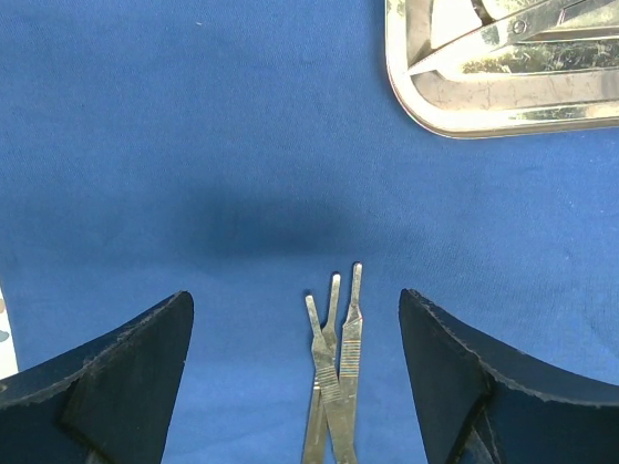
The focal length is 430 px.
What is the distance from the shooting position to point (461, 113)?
0.17 metres

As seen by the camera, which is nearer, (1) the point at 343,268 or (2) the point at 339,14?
(2) the point at 339,14

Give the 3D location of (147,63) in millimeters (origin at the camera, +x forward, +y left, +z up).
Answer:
(159, 60, 62)

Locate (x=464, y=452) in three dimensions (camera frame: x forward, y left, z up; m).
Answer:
(0.088, -0.032, -0.045)

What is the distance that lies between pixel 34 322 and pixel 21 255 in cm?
3.4

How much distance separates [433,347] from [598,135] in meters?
0.14

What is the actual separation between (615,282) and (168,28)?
23.2 centimetres

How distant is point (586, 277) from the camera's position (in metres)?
0.21

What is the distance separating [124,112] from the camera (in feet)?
0.54

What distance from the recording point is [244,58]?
16.1 centimetres

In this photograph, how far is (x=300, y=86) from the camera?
166mm

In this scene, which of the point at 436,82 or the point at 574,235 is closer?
the point at 436,82

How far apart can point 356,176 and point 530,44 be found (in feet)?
0.29

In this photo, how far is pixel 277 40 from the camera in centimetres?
16.0

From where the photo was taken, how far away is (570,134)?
18.1 centimetres

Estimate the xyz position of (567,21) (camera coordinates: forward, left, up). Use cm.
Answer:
(16.6, -10.3, 8.4)

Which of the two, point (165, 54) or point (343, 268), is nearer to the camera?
point (165, 54)

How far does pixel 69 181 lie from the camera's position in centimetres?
17.2

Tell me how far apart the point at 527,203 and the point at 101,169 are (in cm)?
18.2

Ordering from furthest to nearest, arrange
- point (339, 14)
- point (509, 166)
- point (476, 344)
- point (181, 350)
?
point (509, 166)
point (339, 14)
point (181, 350)
point (476, 344)

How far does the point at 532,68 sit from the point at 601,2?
35 millimetres

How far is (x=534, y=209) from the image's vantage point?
0.629ft

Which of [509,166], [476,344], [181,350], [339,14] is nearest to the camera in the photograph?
[476,344]
